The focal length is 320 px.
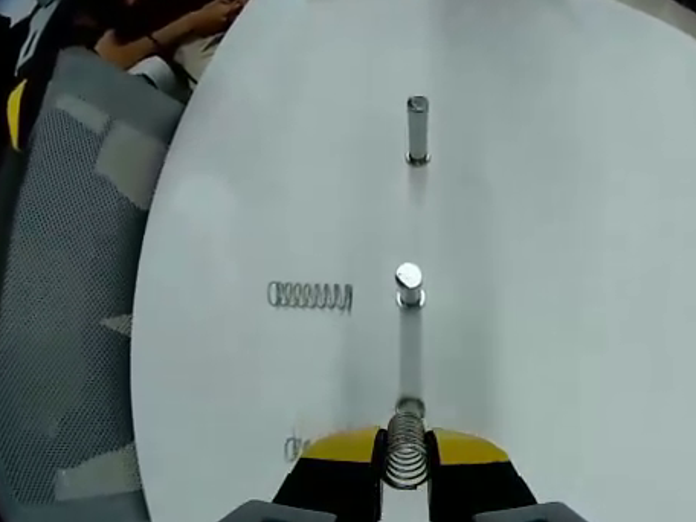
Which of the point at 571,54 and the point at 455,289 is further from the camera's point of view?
the point at 571,54

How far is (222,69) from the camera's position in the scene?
0.300 meters

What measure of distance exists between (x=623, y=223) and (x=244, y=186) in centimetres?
28.5

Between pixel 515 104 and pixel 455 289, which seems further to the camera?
pixel 515 104

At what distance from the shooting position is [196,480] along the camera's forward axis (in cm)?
18.2

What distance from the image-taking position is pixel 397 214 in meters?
0.205

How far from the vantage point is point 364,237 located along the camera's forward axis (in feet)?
0.672

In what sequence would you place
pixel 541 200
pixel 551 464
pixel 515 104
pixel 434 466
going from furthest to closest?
1. pixel 515 104
2. pixel 541 200
3. pixel 551 464
4. pixel 434 466

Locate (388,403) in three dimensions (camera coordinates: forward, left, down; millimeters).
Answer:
(173, -22, 82)

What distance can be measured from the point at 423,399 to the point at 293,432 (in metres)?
0.084

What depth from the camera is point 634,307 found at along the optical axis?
15.3 cm

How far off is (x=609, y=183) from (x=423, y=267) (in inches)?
6.40

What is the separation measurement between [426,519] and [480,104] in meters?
0.299

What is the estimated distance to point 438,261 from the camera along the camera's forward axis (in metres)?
0.191

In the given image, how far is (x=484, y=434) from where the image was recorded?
0.156 meters

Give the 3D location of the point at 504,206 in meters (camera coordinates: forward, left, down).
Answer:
(0.192, -0.101, -0.037)

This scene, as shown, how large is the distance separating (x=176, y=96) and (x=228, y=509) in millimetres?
391

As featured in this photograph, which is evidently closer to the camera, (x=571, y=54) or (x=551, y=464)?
(x=551, y=464)

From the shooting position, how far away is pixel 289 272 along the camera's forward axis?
20.9 cm

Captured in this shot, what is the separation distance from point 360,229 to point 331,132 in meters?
0.087

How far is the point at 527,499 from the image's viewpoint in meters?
0.051

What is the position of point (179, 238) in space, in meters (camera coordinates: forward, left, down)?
(0.239, 0.139, -0.020)

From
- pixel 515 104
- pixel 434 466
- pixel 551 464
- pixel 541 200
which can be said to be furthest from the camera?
pixel 515 104
